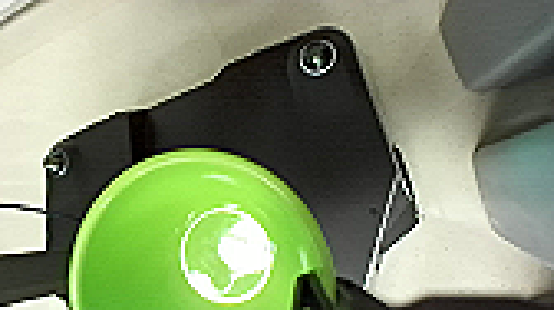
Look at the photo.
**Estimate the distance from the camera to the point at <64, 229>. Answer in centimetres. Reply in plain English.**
It's roughly 56.0 cm from the lens.

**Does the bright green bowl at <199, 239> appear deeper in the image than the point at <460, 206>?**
no

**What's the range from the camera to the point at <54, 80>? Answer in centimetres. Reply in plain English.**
102.6 cm or so.

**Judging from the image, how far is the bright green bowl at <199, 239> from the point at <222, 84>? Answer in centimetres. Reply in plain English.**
Approximately 34.7 cm.

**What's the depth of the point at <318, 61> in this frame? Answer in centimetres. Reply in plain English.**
Estimated at 42.4 cm.

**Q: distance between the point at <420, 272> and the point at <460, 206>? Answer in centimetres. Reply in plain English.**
About 15.7 cm.

